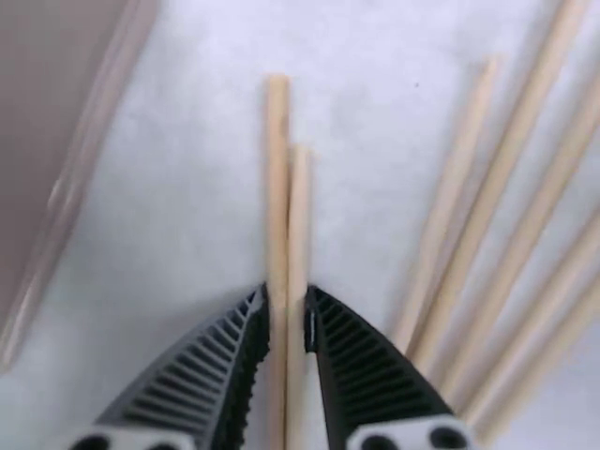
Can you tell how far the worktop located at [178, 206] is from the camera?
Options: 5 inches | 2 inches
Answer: 5 inches
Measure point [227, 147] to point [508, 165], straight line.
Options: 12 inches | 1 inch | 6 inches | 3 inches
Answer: 3 inches
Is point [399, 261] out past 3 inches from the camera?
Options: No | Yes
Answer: Yes
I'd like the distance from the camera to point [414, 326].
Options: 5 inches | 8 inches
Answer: 5 inches
